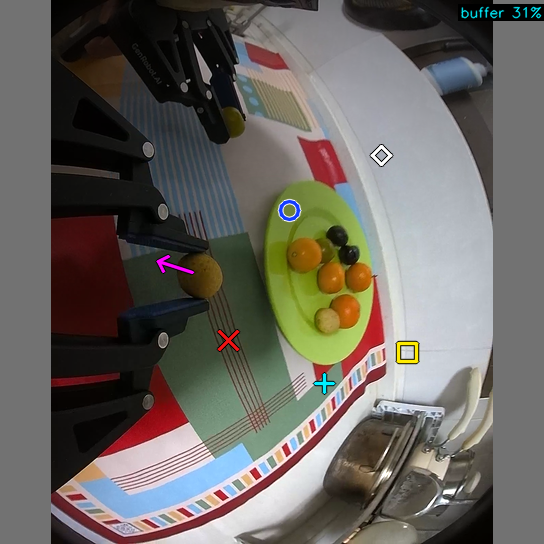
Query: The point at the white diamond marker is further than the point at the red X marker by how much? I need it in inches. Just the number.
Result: 3.7
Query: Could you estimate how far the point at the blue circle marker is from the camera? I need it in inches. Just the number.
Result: 8.1
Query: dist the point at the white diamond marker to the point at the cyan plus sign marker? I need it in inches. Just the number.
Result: 13.9
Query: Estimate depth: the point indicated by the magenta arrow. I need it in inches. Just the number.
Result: 5.4
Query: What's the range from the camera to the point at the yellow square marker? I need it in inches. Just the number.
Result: 11.8
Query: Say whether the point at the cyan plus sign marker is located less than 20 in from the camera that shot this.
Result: yes
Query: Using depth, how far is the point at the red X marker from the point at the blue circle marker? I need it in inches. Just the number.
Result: 5.4
